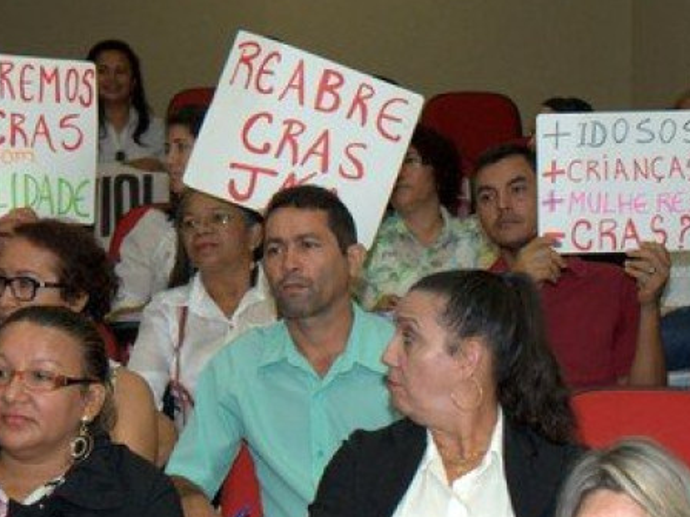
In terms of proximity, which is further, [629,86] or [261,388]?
[629,86]

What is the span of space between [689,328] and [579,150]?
3.35 ft

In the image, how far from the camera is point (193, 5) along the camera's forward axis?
34.9 ft

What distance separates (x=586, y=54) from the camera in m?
10.3

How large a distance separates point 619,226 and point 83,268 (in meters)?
1.39

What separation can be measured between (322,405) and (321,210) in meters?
0.46

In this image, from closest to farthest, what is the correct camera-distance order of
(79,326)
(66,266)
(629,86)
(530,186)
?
(79,326)
(66,266)
(530,186)
(629,86)

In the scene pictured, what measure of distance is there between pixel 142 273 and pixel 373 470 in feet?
9.17

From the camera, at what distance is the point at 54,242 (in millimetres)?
4629

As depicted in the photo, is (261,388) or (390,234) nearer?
(261,388)

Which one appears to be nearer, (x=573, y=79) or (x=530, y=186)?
(x=530, y=186)

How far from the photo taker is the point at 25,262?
180 inches

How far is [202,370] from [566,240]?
3.44ft

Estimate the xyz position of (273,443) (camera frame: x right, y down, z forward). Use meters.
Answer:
(-0.16, 0.41, 4.28)

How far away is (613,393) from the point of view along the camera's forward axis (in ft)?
13.2

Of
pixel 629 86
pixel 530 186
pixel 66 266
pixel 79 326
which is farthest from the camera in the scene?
pixel 629 86

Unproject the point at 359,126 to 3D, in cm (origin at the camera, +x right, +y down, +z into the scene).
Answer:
(4, -34, 498)

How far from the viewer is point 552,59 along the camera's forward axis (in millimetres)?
10317

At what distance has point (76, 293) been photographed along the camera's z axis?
4.60 metres

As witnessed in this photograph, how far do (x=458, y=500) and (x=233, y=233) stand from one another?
5.68 feet

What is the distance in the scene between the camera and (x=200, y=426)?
4.33m

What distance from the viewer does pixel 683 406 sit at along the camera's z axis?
3.96 m

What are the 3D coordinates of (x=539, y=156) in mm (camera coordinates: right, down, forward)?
(507, -267, 5040)
